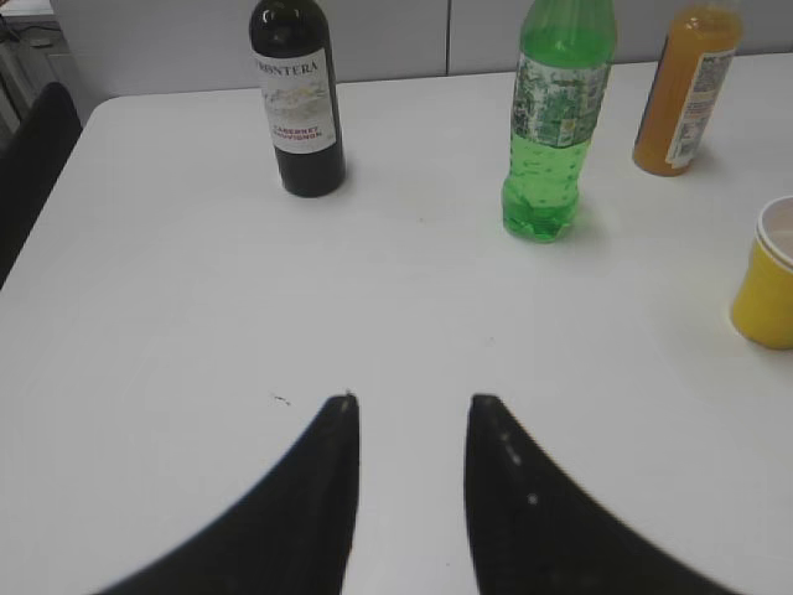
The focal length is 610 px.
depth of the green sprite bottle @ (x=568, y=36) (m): 0.379
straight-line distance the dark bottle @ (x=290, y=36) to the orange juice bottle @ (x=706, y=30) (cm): 31.6
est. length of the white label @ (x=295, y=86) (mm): 80
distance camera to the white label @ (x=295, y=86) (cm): 47.7
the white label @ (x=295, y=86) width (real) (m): 0.054
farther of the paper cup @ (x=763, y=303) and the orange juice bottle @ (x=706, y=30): orange juice bottle
